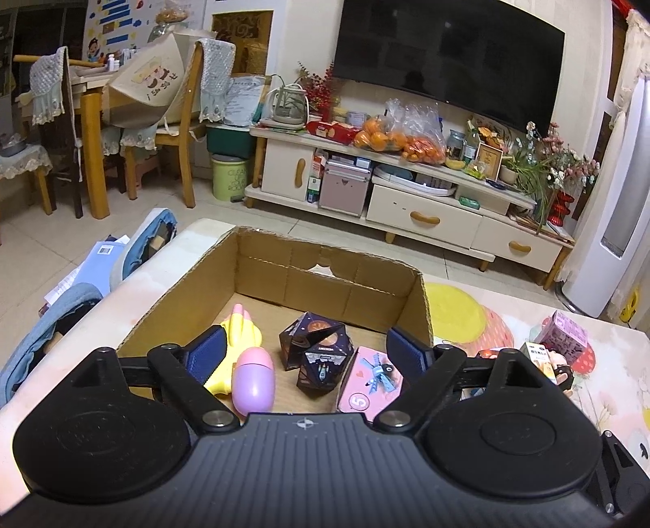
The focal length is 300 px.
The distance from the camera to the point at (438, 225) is one hundred twenty-six centimetres.
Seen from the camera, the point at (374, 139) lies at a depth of one hundred sixteen centimetres.
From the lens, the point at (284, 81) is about one hundred thirty-nine centimetres away.
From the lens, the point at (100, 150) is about one hundred thirteen centimetres away.
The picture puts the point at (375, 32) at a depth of one hundred thirteen centimetres.
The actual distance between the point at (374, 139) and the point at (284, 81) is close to sixty-three centimetres.
